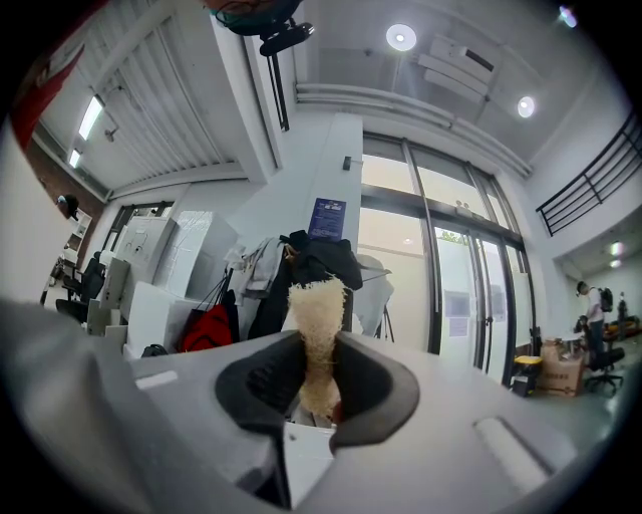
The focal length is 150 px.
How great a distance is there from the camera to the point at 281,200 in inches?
58.56

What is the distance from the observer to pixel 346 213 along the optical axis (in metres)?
1.40

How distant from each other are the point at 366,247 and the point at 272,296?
4.147 ft

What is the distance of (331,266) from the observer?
2.460 ft

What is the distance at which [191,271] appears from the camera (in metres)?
0.85

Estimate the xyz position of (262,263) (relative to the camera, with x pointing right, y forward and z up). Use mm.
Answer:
(-368, 884, -43)

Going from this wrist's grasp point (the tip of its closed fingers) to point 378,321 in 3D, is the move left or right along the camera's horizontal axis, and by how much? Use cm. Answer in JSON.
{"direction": "right", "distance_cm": 33.5}

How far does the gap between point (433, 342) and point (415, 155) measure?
3.24m

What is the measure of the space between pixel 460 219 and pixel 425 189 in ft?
2.36

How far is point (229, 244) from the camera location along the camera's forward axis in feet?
4.08

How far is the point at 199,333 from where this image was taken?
2.077 ft

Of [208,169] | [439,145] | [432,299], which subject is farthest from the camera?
[439,145]

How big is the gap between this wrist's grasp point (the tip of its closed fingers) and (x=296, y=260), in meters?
0.70

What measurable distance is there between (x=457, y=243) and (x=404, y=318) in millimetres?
1392

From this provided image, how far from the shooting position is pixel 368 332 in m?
0.81

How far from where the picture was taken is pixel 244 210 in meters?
1.46

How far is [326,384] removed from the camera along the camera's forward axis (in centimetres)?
9.2

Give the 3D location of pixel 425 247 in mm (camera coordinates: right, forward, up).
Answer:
(1302, 1683, 115)

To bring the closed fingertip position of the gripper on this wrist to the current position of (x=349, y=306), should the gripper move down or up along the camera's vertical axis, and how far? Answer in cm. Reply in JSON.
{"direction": "down", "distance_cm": 20.5}

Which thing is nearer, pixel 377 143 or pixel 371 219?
pixel 371 219

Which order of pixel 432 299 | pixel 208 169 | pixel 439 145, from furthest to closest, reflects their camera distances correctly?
pixel 439 145 > pixel 208 169 > pixel 432 299

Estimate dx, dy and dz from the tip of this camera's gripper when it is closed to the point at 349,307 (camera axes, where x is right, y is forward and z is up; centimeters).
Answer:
(14.6, 63.8, -21.0)

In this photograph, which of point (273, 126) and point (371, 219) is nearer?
point (273, 126)

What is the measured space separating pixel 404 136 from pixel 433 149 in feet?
2.54

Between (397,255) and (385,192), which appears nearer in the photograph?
(397,255)

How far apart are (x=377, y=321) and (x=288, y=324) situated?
1.668 feet

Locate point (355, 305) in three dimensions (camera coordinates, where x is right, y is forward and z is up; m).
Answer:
(0.202, 0.884, -0.300)
